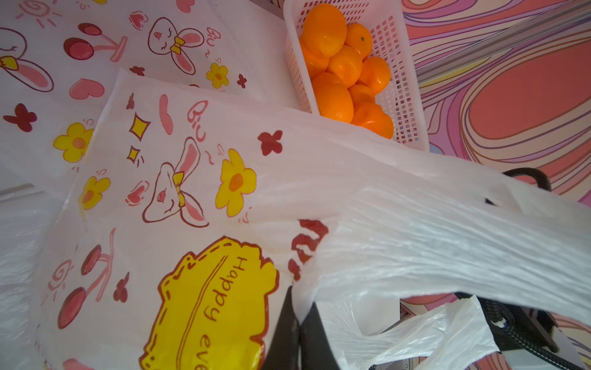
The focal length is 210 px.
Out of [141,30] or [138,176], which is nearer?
[138,176]

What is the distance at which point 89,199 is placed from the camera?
21.0 centimetres

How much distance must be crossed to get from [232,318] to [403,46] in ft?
1.69

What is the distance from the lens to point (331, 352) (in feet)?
0.20

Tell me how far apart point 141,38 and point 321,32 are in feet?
0.85

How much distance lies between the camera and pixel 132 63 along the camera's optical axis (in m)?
0.27

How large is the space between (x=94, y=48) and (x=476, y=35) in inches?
30.65

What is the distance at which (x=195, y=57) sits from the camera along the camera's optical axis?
0.31m

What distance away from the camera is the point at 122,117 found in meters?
0.23

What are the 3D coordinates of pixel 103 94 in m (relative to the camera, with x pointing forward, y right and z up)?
(0.251, -0.235, 0.099)

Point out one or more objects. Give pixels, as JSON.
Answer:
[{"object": "bag", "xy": [192, 192]}]

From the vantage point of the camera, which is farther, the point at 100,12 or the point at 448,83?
the point at 448,83

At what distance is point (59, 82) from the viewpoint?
0.23 metres

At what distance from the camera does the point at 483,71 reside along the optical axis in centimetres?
55.9

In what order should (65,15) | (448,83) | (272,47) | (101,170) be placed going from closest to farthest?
(101,170) → (65,15) → (272,47) → (448,83)

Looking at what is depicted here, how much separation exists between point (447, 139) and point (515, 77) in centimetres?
18.6

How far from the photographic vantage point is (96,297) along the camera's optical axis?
0.18 metres

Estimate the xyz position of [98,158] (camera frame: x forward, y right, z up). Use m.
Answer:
(0.225, -0.216, 0.024)
